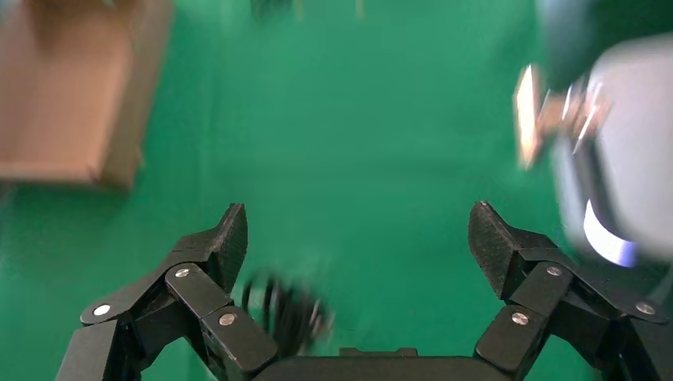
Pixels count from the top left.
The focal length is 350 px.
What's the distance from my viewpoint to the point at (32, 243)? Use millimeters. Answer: ~365 millimeters
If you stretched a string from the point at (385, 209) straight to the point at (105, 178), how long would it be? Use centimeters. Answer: ~27.5 centimeters
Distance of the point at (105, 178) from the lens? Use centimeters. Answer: ~33.7 centimeters
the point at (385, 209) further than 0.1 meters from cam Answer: yes
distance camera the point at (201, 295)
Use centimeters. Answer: ~9.5 centimeters
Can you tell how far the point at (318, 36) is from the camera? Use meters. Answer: ~0.365 meters
